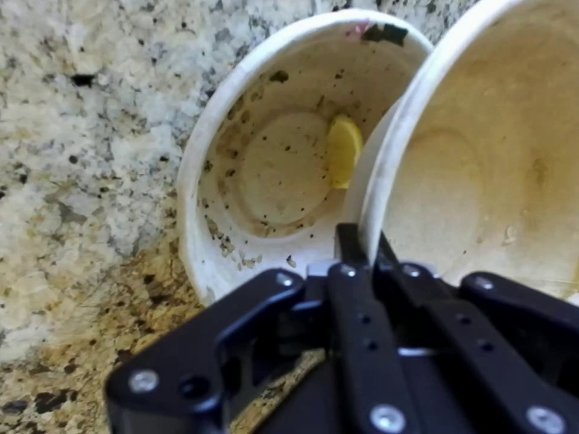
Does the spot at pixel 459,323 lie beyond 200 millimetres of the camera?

No.

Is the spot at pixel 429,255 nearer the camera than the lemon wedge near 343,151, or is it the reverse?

The spot at pixel 429,255.

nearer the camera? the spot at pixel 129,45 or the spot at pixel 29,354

The spot at pixel 129,45.

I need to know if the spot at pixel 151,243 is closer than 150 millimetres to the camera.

No.

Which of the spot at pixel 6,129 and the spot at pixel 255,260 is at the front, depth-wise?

The spot at pixel 6,129.

